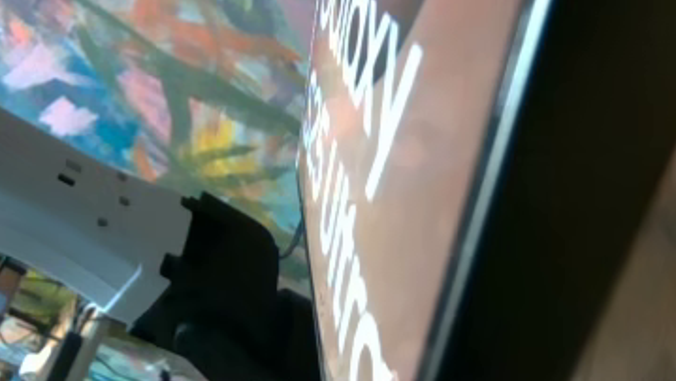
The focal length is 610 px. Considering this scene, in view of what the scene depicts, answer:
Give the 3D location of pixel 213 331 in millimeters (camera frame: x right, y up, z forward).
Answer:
(-67, -76, 324)

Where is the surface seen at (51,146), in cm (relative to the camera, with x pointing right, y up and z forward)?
(-14.1, 2.2, 29.9)

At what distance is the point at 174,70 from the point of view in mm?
1087

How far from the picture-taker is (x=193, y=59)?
41.53 inches

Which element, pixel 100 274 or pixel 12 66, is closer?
pixel 100 274

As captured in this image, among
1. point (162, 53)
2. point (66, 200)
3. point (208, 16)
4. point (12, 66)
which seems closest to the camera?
point (66, 200)

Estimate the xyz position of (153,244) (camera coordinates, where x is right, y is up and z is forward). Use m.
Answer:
(-0.094, -0.027, 0.308)

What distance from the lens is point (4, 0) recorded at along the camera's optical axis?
104.6 centimetres

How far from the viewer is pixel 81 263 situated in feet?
0.960

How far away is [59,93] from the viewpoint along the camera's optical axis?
3.950 ft

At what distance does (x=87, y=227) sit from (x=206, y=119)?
35.81 inches

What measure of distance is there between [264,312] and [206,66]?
0.792 m

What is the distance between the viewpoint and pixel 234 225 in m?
0.345

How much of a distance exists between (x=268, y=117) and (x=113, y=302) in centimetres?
84.5

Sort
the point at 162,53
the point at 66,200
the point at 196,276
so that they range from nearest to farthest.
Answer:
the point at 66,200 < the point at 196,276 < the point at 162,53

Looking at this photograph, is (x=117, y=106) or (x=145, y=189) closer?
(x=145, y=189)

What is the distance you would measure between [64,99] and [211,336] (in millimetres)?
1046

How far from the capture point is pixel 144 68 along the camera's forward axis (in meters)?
1.100

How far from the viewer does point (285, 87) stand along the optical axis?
1055 mm

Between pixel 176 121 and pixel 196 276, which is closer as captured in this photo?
pixel 196 276

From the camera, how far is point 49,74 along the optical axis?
1170 millimetres

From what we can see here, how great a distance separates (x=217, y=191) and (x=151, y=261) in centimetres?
107.5

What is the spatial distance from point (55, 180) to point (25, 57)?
994 millimetres
